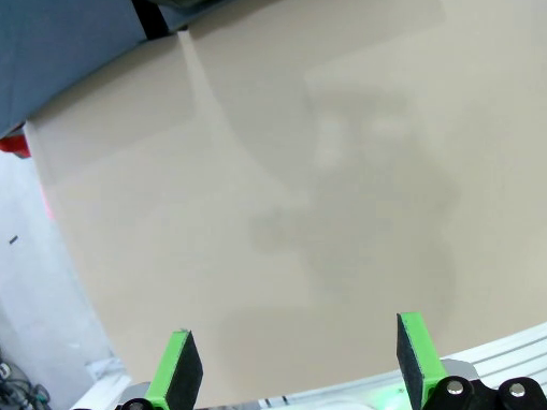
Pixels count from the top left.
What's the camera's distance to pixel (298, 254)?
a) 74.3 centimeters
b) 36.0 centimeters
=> b)
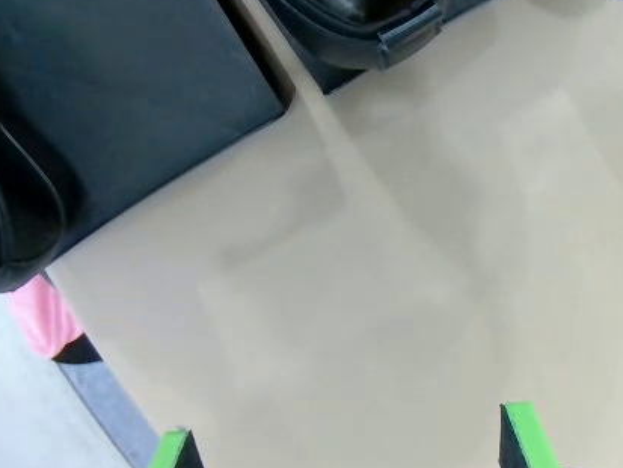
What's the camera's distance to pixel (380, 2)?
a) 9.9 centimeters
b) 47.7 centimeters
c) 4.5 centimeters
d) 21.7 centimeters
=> d)
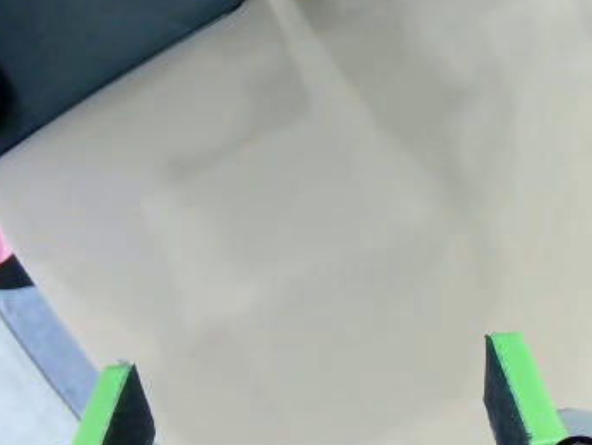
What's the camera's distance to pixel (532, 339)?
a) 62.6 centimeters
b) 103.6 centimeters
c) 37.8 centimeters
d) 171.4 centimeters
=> c)
